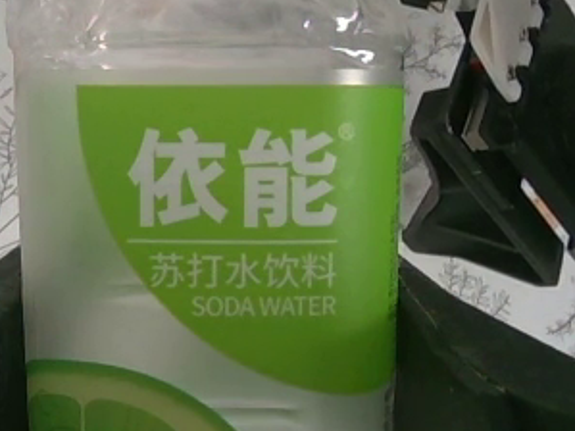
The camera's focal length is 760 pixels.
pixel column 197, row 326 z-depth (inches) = 3.7
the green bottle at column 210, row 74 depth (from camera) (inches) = 3.6
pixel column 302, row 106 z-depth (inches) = 3.7
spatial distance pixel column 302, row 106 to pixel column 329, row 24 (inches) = 0.5
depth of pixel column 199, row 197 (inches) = 3.6
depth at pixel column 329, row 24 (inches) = 3.8
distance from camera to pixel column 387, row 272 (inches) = 4.1
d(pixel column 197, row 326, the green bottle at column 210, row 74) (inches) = 1.2
